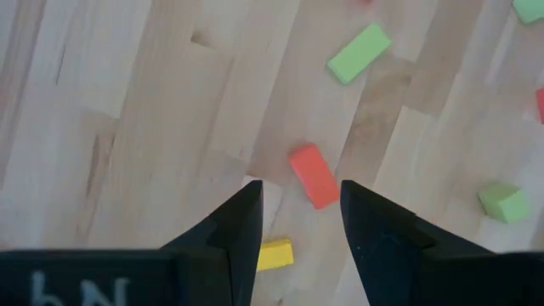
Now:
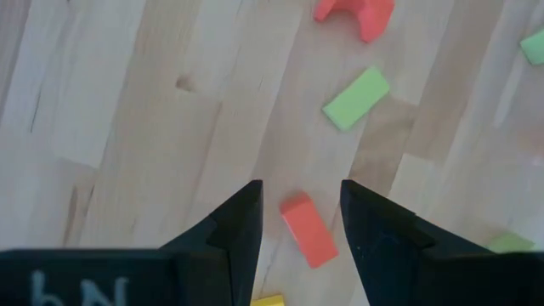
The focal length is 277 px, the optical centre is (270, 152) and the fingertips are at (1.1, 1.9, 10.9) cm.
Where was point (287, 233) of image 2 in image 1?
[295, 177]
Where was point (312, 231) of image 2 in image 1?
[317, 174]
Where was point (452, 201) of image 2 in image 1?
[447, 152]
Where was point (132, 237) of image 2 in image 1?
[149, 187]
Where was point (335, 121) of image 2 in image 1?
[338, 75]
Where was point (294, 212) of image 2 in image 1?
[301, 159]
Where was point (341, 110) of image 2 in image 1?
[344, 64]
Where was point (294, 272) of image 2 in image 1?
[300, 214]
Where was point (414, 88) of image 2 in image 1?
[412, 45]
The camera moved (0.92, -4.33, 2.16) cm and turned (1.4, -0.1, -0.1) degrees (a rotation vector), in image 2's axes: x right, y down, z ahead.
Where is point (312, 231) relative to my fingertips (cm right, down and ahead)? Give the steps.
In image 1: (317, 174)
Lens distortion: small
Without the rotation = (317, 174) rotated by (-1.4, 0.1, 0.1) degrees = (318, 181)
Shift in y = 181 - 231 = -50 px
Pixels from centre = 181 - 152 = 29 px
Depth = (focal length · move down - pixels from centre · move ahead) / shift = (277 · (-4.33) - 29 · 2.16) / (-50) = (-1199.41 - 62.64) / (-50) = -1262.05 / (-50) = 25.2 cm
Right of the camera = (x - centre x) · depth / focal length = (312 - 270) · 25.2 / 277 = 3.8 cm
Down from the camera = (y - centre y) · depth / focal length = (231 - 152) · 25.2 / 277 = 7.2 cm
Offset = (right, down, depth) - fingertips = (3.8, 7.2, 25.2) - (1.1, 1.9, 10.9) = (2.7, 5.3, 14.3) cm
Between the fingers? no
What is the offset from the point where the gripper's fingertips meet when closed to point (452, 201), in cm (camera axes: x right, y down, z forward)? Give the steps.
In image 1: (447, 152)
Lens distortion: small
Without the rotation = (447, 152) rotated by (-1.4, 0.1, 0.1) degrees = (448, 159)
Shift in y = 159 - 201 = -42 px
Pixels from centre = 159 - 152 = 7 px
Depth = (focal length · move down - pixels from centre · move ahead) / shift = (277 · (-4.33) - 7 · 2.16) / (-42) = (-1199.41 - 15.12) / (-42) = -1214.53 / (-42) = 28.9 cm
Right of the camera ≈ 19.3 cm
Down from the camera ≈ 5.2 cm
Offset = (right, down, depth) - fingertips = (19.3, 5.2, 28.9) - (1.1, 1.9, 10.9) = (18.2, 3.3, 18.0) cm
Between the fingers? no
